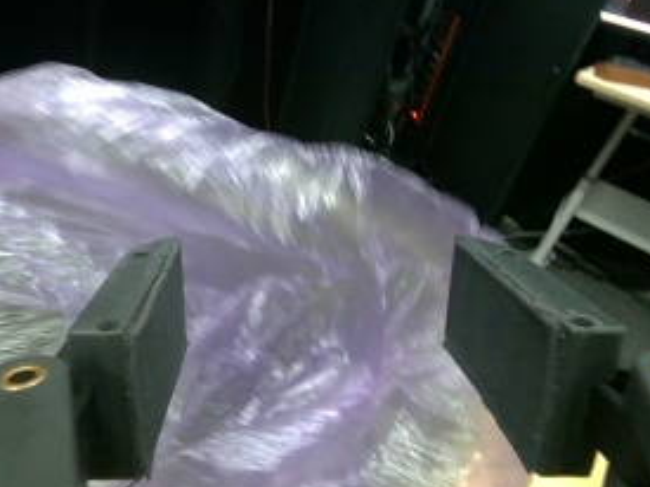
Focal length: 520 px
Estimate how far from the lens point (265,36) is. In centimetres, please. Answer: 152.0 cm or so.
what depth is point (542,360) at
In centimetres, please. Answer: Maybe 7.8 cm.
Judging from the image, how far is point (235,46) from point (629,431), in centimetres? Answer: That's roughly 163.8 cm.
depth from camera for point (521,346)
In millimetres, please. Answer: About 84 mm.
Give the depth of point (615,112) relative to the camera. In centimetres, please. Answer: The camera is 168.1 cm from point (615,112).
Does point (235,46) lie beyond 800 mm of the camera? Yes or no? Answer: yes
